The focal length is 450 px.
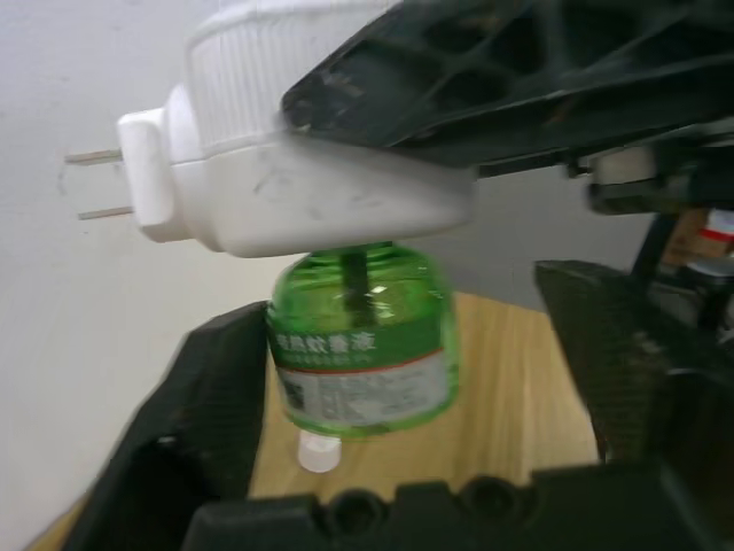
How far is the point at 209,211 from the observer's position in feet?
0.273

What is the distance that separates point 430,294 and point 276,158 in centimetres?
3.8

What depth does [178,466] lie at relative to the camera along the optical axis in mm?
65

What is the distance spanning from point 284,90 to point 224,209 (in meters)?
0.023

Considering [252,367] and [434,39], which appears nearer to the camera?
[434,39]

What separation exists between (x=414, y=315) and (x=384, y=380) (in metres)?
0.014

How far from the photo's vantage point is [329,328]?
0.278 ft

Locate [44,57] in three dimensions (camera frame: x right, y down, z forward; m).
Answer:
(-0.187, -0.126, 0.258)

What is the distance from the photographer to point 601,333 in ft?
0.250

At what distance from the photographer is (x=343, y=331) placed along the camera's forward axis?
0.084 metres

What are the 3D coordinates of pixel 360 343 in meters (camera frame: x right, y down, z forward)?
(-0.001, 0.013, 0.085)

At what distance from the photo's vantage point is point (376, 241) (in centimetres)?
7.9

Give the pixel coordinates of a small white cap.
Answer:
[319, 450]

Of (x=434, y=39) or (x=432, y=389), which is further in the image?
(x=432, y=389)

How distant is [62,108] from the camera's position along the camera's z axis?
0.906 ft

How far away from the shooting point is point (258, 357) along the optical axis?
0.296 feet

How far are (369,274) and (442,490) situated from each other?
0.128 ft
